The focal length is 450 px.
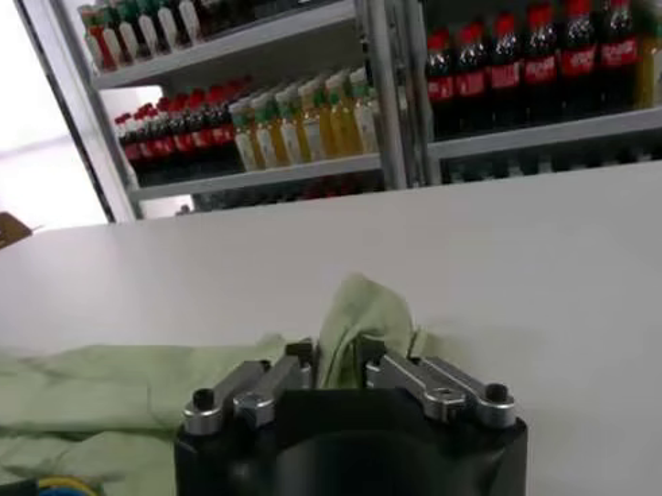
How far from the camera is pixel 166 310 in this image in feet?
1.497

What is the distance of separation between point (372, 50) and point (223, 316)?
749 millimetres

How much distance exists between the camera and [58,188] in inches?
101.65

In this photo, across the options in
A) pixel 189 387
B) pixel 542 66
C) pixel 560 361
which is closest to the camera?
pixel 560 361

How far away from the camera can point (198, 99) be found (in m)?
1.320

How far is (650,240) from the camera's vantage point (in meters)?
0.363

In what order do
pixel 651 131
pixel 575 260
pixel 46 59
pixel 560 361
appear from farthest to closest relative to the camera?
pixel 46 59, pixel 651 131, pixel 575 260, pixel 560 361

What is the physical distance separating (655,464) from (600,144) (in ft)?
3.849

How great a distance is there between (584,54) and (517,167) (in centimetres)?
32.3

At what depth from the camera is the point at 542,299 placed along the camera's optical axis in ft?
1.075

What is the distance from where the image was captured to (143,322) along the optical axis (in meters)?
0.443

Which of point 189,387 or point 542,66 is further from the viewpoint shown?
point 542,66

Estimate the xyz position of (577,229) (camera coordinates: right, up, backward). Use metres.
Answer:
(0.223, 0.016, -0.405)

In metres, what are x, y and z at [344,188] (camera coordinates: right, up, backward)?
(0.041, 0.184, -1.376)

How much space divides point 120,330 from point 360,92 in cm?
87.7

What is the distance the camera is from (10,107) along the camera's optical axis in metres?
2.430

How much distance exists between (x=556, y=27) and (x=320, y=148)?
23.71 inches

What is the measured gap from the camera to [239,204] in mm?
1573

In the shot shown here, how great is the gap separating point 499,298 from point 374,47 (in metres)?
0.766

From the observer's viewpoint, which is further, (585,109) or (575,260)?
(585,109)

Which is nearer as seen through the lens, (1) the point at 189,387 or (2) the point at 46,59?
(1) the point at 189,387

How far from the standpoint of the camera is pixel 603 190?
0.462 m

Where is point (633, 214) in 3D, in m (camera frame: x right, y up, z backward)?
(0.272, 0.030, -0.404)
